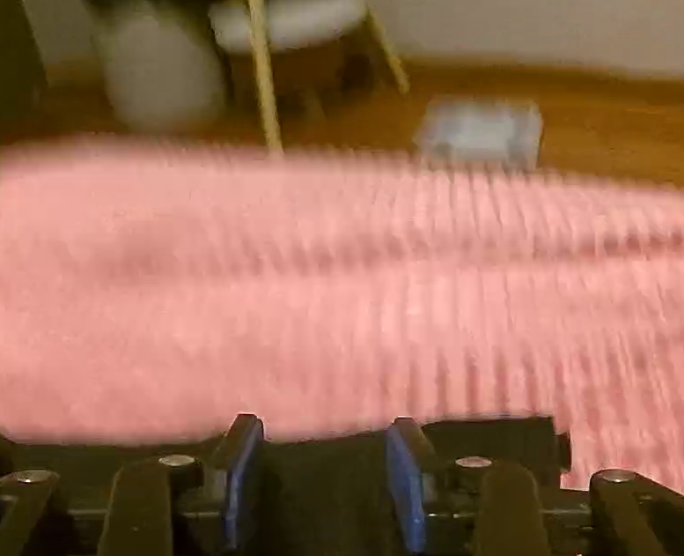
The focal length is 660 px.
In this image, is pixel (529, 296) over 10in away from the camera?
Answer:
Yes
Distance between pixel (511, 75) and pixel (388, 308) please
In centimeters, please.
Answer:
155.9cm
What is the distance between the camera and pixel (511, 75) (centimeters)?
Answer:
171.9cm
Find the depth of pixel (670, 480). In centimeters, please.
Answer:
23.4cm
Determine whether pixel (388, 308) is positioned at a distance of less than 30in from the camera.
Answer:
Yes
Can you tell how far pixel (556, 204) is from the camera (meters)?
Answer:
0.392m
